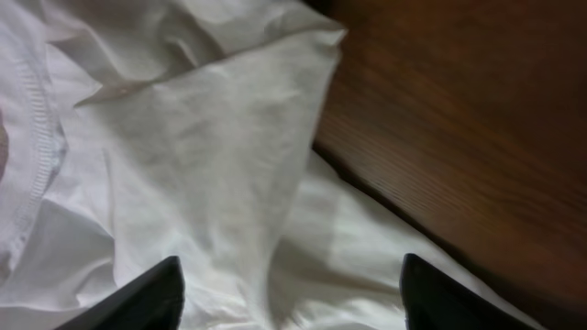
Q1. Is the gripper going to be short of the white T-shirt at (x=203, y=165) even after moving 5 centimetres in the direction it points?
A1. yes

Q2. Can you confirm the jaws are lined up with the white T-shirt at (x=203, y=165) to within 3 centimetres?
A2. no

